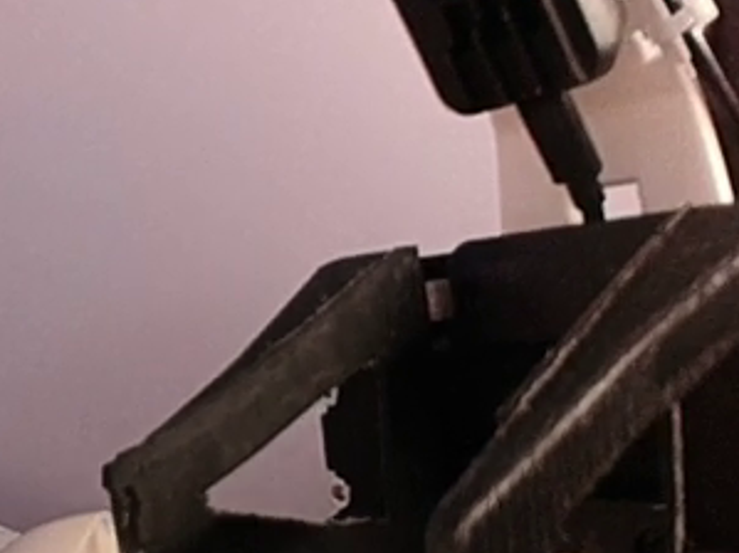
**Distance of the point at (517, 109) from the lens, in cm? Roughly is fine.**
15 cm

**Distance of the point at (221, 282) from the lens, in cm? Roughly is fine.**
72 cm

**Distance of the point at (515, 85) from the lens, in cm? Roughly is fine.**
14 cm

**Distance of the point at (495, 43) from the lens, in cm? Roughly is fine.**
14 cm

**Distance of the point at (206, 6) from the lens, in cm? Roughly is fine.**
69 cm

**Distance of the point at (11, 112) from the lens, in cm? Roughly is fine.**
72 cm

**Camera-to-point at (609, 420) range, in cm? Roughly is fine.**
9 cm

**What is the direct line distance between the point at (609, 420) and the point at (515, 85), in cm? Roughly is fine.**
7 cm

